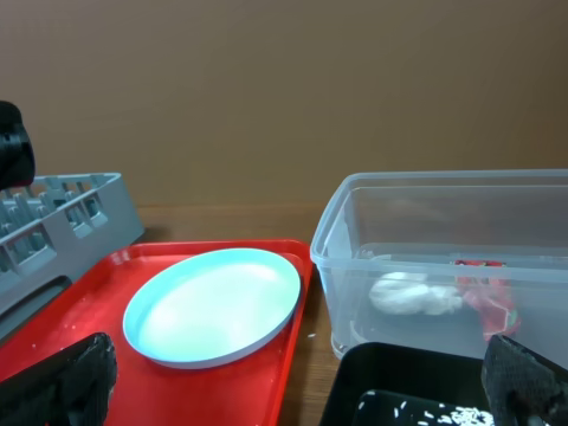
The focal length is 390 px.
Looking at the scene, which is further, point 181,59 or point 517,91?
point 181,59

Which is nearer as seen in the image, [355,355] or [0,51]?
[355,355]

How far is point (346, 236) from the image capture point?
0.387 metres

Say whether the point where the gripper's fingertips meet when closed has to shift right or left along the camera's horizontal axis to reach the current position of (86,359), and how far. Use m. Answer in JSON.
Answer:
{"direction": "left", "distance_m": 0.046}

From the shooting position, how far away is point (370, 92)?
0.533 metres

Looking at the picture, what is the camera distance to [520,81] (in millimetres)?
478

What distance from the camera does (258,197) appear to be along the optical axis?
65.6 centimetres

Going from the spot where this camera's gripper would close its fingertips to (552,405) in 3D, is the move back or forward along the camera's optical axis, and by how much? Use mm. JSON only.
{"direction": "back", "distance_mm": 27}

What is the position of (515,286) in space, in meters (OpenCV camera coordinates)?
(0.151, 0.048, 0.243)

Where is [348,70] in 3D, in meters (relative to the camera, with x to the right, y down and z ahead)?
(0.090, -0.198, 0.528)

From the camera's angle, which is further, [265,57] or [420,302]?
[265,57]

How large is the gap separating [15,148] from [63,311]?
0.234 metres

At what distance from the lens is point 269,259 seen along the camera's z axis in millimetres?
457

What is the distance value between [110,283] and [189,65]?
334 millimetres

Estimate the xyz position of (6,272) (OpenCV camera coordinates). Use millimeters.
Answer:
(-300, 65, 425)

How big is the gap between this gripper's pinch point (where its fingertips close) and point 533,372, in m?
0.051

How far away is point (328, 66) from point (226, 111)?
17.3 cm

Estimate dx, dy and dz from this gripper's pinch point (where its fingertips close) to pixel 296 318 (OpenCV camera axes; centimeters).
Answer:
(0.8, 6.6, 26.9)

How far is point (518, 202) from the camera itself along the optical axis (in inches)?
14.80

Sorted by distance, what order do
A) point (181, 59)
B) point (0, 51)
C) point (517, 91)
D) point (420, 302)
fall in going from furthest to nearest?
point (0, 51) → point (181, 59) → point (517, 91) → point (420, 302)

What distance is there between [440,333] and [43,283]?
17.13 inches

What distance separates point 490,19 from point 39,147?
769 millimetres

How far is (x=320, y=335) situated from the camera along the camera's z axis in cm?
35.7

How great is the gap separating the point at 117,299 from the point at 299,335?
23.2cm

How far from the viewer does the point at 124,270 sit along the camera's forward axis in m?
0.518

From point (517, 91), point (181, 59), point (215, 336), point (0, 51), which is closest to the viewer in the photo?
point (215, 336)

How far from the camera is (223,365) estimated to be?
339 millimetres
